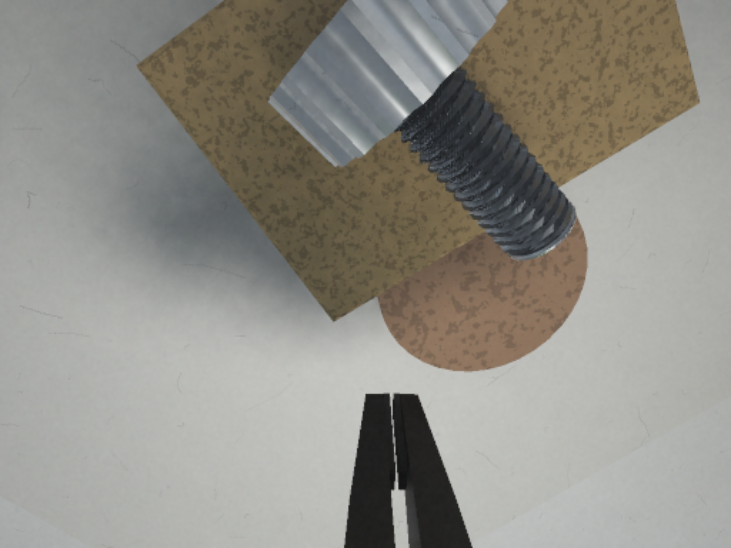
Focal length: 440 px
Looking at the surface at (481, 370) and the box at (384, 197), the one further back is the surface at (481, 370).
Looking at the bolt at (451, 129) and the surface at (291, 328), the one further back is the surface at (291, 328).
Looking at the surface at (129, 533) and the coaster at (486, 303), the one further back is the surface at (129, 533).
Looking at the surface at (641, 306) and the surface at (588, 457), the one further back is the surface at (588, 457).
Looking at the surface at (180, 167) and the surface at (66, 514), the one further back is the surface at (66, 514).
The estimated distance from the box at (384, 197) to the coaster at (486, 303) is 13.0 centimeters.
